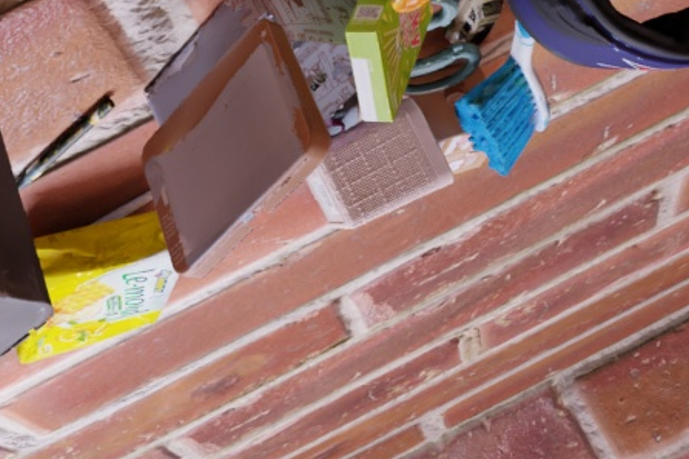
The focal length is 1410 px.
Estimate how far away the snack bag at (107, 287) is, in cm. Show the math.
Endpoints: (19, 344), (167, 301)
Physical size ≈ 15.1 cm
Size in the image = √((167 − 19)² + (344 − 301)²) = 154 px
Distance from the camera = focal length × physical size / size in the image = 1410 × 15.1 / 154 = 138.3 cm
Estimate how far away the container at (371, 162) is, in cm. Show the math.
Endpoints: (314, 197), (434, 136)
Physical size ≈ 12.7 cm
Size in the image = √((434 − 314)² + (197 − 136)²) = 135 px
Distance from the camera = focal length × physical size / size in the image = 1410 × 12.7 / 135 = 132.6 cm
